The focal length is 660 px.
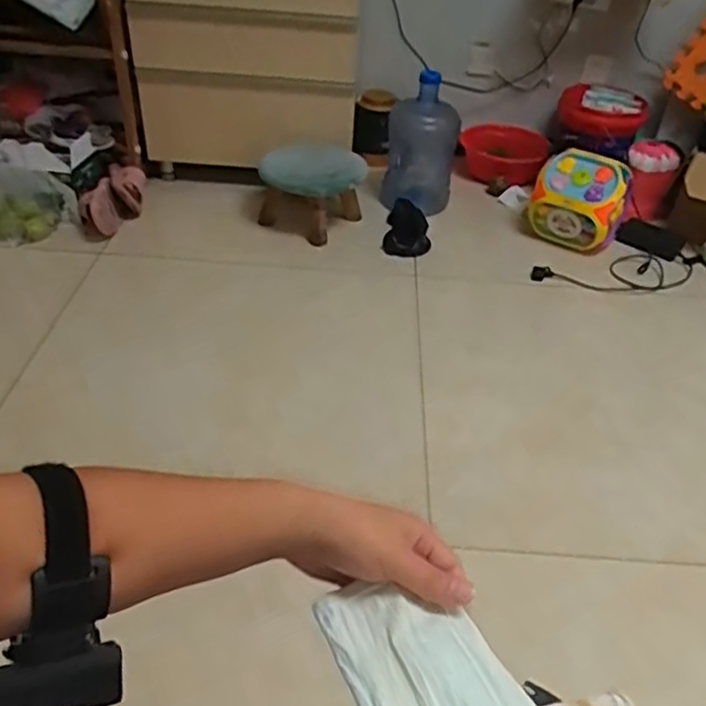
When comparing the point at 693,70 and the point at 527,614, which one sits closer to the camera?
the point at 527,614

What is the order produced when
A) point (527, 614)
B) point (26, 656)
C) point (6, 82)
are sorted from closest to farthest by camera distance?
point (26, 656) < point (527, 614) < point (6, 82)

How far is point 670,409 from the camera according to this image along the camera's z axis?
4.381 feet

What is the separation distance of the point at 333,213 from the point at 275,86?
1.162ft

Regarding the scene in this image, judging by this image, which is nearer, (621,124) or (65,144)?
(65,144)

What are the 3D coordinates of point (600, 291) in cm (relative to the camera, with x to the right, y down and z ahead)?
(62.3, -15.6, 166.0)

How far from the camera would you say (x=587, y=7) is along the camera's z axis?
1.979 meters

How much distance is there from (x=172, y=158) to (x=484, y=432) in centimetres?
117.4

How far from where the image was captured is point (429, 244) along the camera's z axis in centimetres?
175.7

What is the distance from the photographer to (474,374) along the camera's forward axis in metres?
1.332

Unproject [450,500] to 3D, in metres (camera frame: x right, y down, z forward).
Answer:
(0.170, 0.258, 1.152)

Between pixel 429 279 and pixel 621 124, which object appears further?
pixel 621 124

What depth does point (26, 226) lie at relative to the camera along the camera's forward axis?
159.8 centimetres

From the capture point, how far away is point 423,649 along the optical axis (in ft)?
1.247

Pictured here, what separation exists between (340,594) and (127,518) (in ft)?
0.475

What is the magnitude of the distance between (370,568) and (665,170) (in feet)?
5.974

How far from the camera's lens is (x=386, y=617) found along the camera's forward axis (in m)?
0.395

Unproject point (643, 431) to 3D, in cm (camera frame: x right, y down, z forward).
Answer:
(56.6, 15.4, 128.7)

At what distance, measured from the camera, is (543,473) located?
1177mm

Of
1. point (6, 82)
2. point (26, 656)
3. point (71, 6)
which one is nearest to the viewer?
point (26, 656)

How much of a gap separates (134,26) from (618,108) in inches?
58.54

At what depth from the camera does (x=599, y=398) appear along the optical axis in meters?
1.347

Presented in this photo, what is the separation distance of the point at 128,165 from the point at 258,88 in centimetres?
40.2
